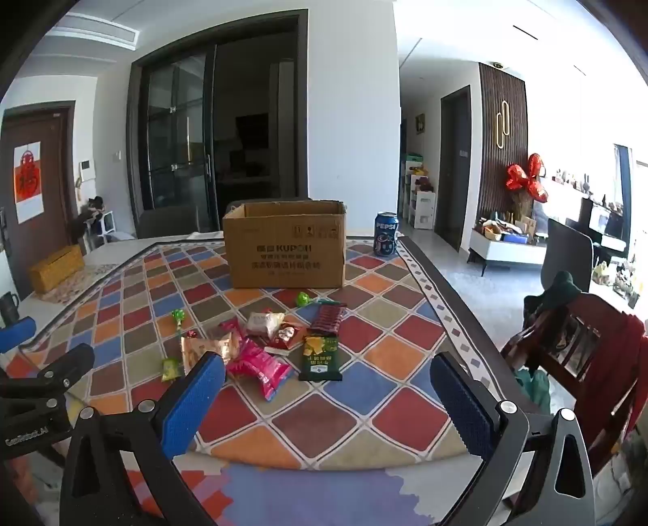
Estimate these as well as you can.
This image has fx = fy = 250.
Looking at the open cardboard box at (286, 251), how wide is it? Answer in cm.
22.9 cm
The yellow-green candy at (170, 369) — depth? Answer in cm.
27.1 cm
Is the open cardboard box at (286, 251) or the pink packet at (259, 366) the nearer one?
The pink packet
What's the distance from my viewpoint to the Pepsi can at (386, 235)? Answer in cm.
62.2 cm
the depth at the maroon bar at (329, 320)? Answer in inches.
15.2 in
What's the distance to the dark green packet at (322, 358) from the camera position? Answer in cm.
30.9 cm
